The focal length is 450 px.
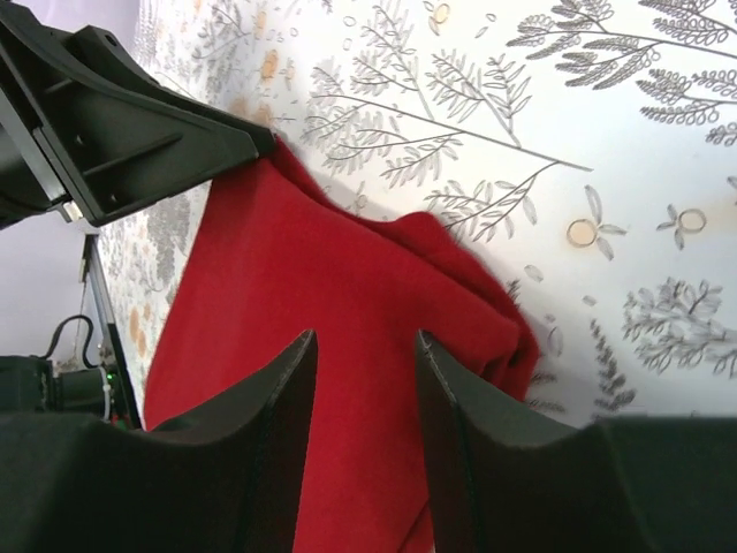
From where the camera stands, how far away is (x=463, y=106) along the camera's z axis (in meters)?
0.168

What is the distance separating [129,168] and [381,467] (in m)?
0.182

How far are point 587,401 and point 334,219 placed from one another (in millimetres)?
123

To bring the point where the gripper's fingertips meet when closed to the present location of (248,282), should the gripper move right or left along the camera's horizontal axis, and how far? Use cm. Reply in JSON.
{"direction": "left", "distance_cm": 6.4}

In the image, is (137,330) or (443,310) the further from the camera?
(137,330)

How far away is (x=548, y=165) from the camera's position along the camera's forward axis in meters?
0.142

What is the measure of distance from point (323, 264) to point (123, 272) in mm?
458

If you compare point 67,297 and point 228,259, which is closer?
point 228,259

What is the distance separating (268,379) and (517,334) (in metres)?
0.080

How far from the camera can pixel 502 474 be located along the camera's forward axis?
0.050 meters

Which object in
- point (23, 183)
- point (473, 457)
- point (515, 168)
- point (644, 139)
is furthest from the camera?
point (23, 183)

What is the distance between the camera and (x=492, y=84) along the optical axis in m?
0.158

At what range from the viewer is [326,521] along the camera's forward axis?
181 mm

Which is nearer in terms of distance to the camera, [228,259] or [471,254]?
[471,254]

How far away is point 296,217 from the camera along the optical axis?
21.9 centimetres

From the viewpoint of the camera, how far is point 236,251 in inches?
10.33

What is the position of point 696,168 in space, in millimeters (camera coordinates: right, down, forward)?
(82, -28, 112)

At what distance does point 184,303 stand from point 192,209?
4.33 inches

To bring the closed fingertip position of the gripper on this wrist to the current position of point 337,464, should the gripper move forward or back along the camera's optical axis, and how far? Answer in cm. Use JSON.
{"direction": "forward", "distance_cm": 3.1}

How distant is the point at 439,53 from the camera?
17.8 centimetres

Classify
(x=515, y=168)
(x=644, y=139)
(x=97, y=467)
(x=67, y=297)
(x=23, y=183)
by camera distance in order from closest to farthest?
(x=97, y=467), (x=644, y=139), (x=515, y=168), (x=23, y=183), (x=67, y=297)

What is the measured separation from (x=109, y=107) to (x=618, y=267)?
0.223 meters

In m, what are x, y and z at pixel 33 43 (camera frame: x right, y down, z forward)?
(-0.142, -0.101, 0.190)

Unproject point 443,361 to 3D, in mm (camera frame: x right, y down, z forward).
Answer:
(19, 20, 113)

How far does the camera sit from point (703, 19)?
112 millimetres

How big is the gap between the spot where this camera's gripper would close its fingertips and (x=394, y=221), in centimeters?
5.7

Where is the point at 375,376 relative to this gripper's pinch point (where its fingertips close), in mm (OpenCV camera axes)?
(4, 18, 27)
